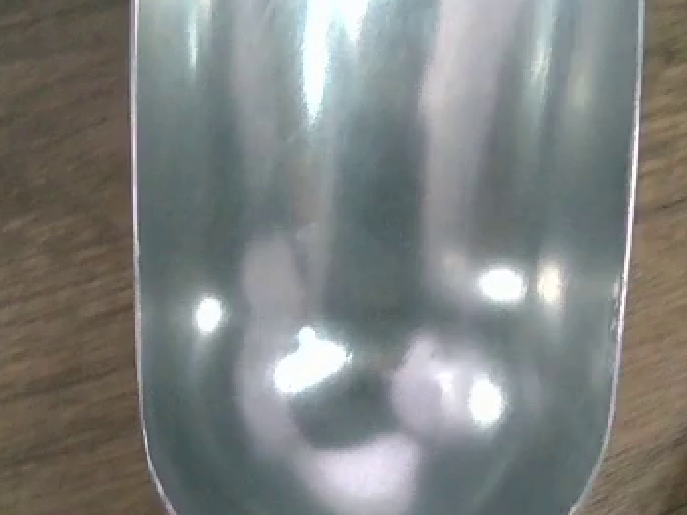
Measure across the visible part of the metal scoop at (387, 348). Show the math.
Physical size ~ 7.2 cm
Edges: (137, 348), (616, 348)
Size in the image = 616 - 137 = 479 px
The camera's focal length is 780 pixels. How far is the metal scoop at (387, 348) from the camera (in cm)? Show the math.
Distance = focal length * physical size / size in the image = 780 * 7.2 / 479 = 11.7 cm
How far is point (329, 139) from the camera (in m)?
0.116
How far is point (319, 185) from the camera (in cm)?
11.6
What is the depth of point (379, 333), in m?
0.110
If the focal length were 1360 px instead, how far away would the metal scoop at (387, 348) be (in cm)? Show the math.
Distance = focal length * physical size / size in the image = 1360 * 7.2 / 479 = 20.4 cm
